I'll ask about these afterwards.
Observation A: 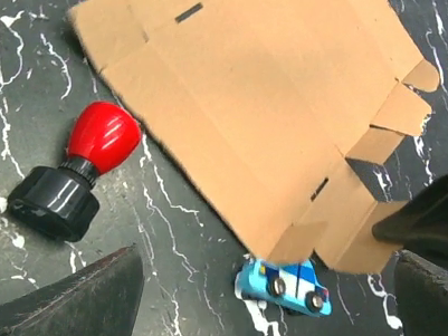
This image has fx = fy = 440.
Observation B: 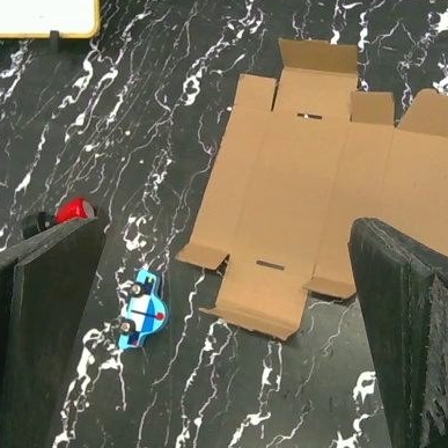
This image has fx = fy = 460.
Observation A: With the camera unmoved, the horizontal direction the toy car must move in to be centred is left.
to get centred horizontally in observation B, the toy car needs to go right.
